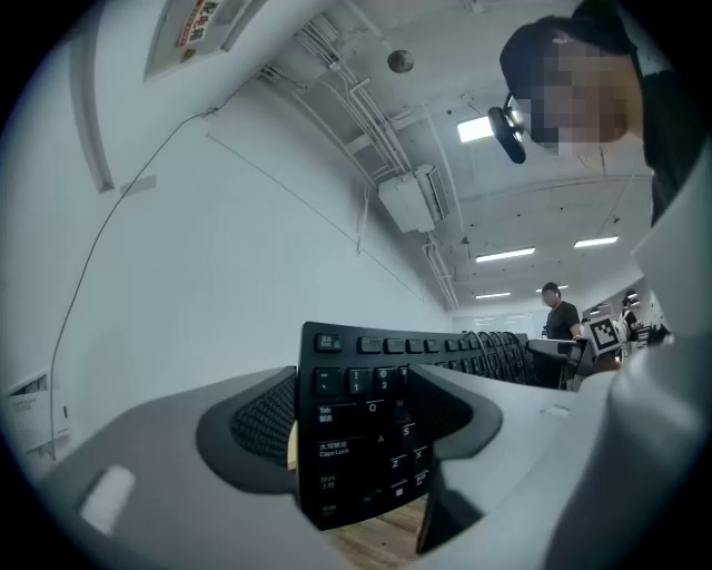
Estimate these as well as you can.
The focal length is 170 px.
<question>What is the distance between the camera and point (335, 338), in cm? Round it.</question>
<answer>9 cm</answer>
<question>please estimate depth for the keyboard seen at (363, 428)
(in cm) Round it.</question>
<answer>7 cm</answer>
<question>What is the distance between the camera and point (403, 369), in cm? Round it.</question>
<answer>10 cm</answer>
<question>For this image, determine the depth of point (416, 356). (in cm) Round it.</question>
<answer>11 cm</answer>
<question>Estimate how far point (385, 189) lies from the keyboard seen at (363, 428) in the physical scene. (in cm) Round it.</question>
<answer>46 cm</answer>
